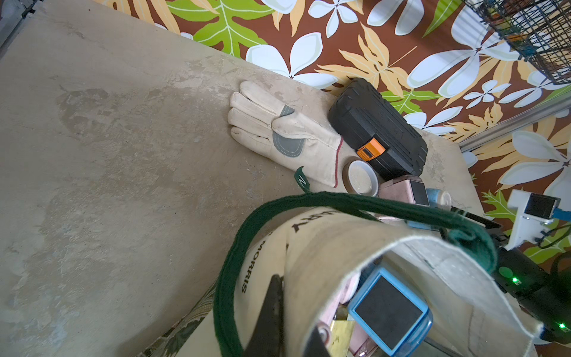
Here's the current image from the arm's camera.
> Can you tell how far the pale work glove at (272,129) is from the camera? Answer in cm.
38.3 centimetres.
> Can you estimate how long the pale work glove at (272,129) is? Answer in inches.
9.6 inches.
